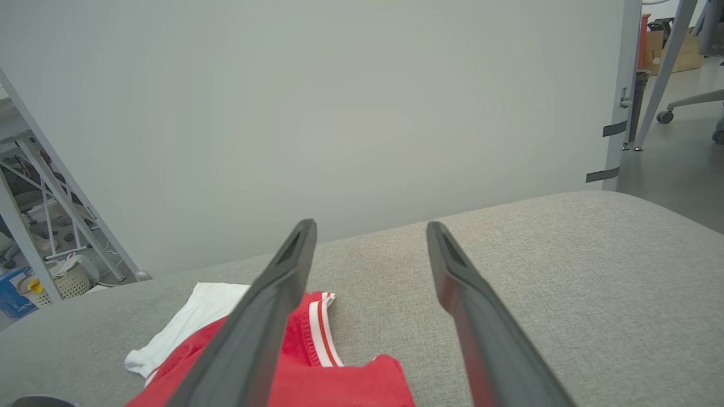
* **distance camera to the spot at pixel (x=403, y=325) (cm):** 24.0
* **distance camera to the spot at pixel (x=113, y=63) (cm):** 49.0
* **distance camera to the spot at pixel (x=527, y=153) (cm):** 52.0
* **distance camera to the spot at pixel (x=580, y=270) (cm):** 25.3
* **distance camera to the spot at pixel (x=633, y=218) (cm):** 30.7
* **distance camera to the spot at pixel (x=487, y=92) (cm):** 47.9
